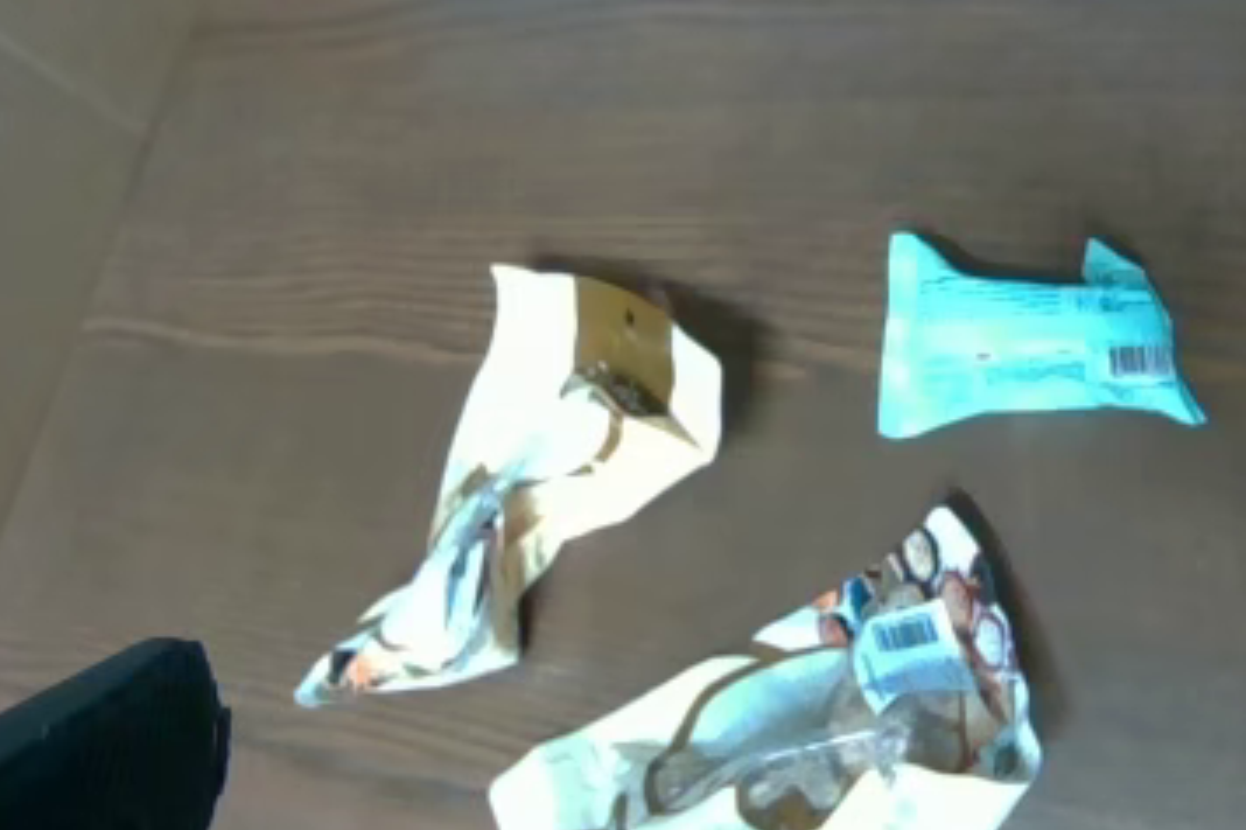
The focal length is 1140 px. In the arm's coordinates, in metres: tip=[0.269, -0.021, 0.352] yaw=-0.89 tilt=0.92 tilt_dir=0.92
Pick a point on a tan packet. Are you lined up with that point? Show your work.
Tan packet: pixel (589, 411)
Going straight down, the gripper lands at: (1043, 794)
Offset right in the picture: about -0.169 m
Offset up in the picture: about 0.147 m
Picture right, in the arm's axes = (cos(yaw), sin(yaw)) = (cos(-0.89), sin(-0.89)) = (0.629, -0.777)
Picture up, in the arm's axes = (-sin(yaw), cos(yaw)) = (0.777, 0.629)
Move = offset right * picture right + offset up * picture up = -0.169 * (0.629, -0.777) + 0.147 * (0.777, 0.629) = (0.008, 0.224) m
Goal = tip + move = (0.269, -0.021) + (0.008, 0.224) = (0.277, 0.203) m
Length of the move = sqrt(0.008^2 + 0.224^2) = 0.224 m
Lined up (within 0.02 m)? 0.224 >= 0.02, so no
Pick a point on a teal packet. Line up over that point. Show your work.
Teal packet: pixel (1002, 344)
Going straight down, the gripper lands at: (1043, 794)
Offset right in the picture: about 0.002 m
Offset up in the picture: about 0.160 m
Picture right, in the arm's axes = (cos(yaw), sin(yaw)) = (cos(-0.89), sin(-0.89)) = (0.629, -0.777)
Picture up, in the arm's axes = (-sin(yaw), cos(yaw)) = (0.777, 0.629)
Move = offset right * picture right + offset up * picture up = 0.002 * (0.629, -0.777) + 0.160 * (0.777, 0.629) = (0.126, 0.099) m
Goal = tip + move = (0.269, -0.021) + (0.126, 0.099) = (0.395, 0.078) m
Length of the move = sqrt(0.126^2 + 0.099^2) = 0.160 m
Lined up to begin with (within 0.02 m)? 0.160 >= 0.02, so no
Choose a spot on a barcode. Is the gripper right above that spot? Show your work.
Barcode: pixel (1135, 362)
Going straight down, the gripper lands at: (1043, 794)
Offset right in the picture: about 0.050 m
Offset up in the picture: about 0.149 m
Picture right, in the arm's axes = (cos(yaw), sin(yaw)) = (cos(-0.89), sin(-0.89)) = (0.629, -0.777)
Picture up, in the arm's axes = (-sin(yaw), cos(yaw)) = (0.777, 0.629)
Move = offset right * picture right + offset up * picture up = 0.050 * (0.629, -0.777) + 0.149 * (0.777, 0.629) = (0.147, 0.055) m
Goal = tip + move = (0.269, -0.021) + (0.147, 0.055) = (0.416, 0.034) m
Length of the move = sqrt(0.147^2 + 0.055^2) = 0.157 m
Lined up (within 0.02 m)? 0.157 >= 0.02, so no
